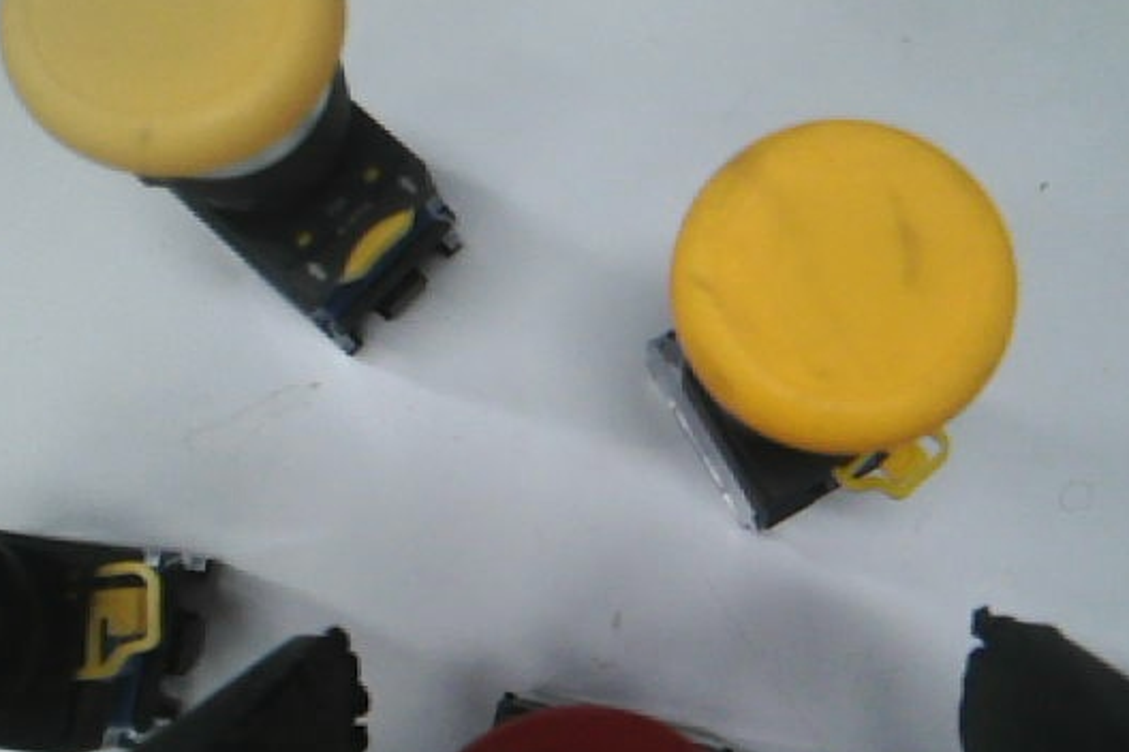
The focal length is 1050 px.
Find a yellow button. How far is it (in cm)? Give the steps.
Position in the image: (845, 291)
Edge pixels: (723, 168), (962, 406)
Span in pixels = √((962 − 723)² + (406 − 168)²) = 337 px
Actual span ≈ 3.7 cm
Distance from the camera = focal length × actual span / span in pixels = 1050 × 3.7 / 337 = 11.5 cm
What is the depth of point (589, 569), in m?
0.181
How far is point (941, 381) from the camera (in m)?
0.113
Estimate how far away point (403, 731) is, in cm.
17.6
